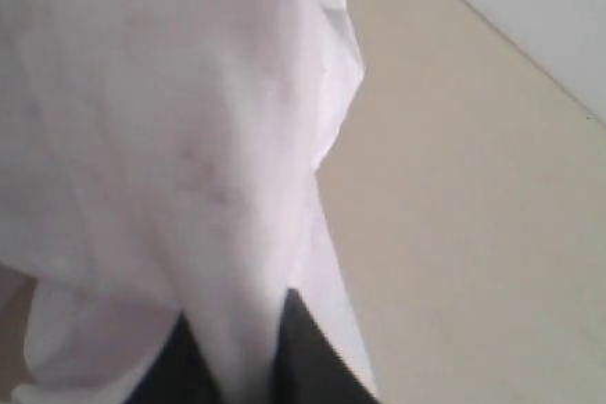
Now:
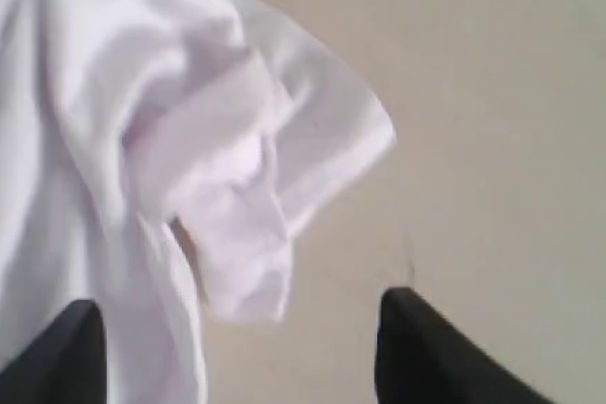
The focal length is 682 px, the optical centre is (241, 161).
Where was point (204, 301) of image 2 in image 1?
out of view
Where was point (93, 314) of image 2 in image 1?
on the gripper
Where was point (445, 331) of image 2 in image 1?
on the gripper
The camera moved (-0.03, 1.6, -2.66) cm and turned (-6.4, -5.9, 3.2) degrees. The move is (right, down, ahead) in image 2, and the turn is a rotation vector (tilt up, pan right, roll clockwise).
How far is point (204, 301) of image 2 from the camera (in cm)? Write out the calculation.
In image 1: out of view, so can't triangulate
Depth by eye ≈ 32.5 cm
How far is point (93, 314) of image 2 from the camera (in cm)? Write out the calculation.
In image 1: it moves with the camera, so can't triangulate
Depth by eye ≈ 10.8 cm
